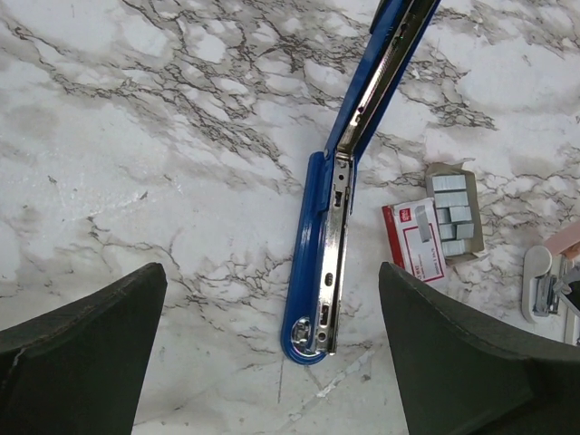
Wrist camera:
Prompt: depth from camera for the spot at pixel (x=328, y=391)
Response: ~0.282 m

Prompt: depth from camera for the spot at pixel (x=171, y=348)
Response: ~0.255 m

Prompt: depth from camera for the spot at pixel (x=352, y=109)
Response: ~0.254 m

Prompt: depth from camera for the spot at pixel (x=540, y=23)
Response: ~0.382 m

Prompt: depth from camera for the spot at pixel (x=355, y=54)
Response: ~0.318 m

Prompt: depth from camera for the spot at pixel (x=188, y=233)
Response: ~0.266 m

